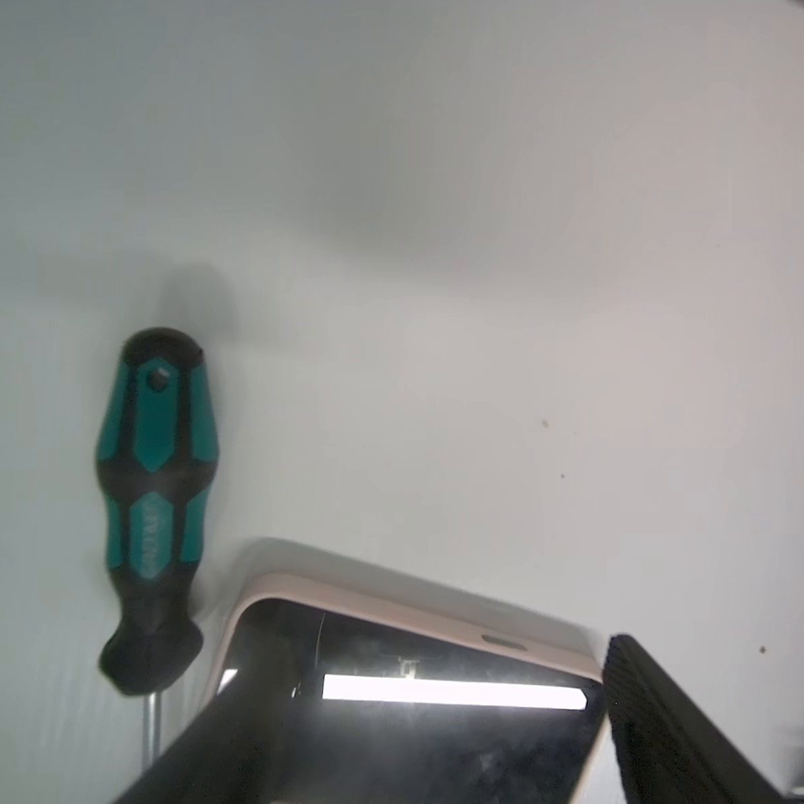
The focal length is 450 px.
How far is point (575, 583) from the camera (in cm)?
18.2
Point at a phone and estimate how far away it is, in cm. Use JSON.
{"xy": [441, 709], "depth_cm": 16.9}
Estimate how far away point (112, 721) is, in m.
0.155
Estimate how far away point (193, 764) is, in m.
0.063
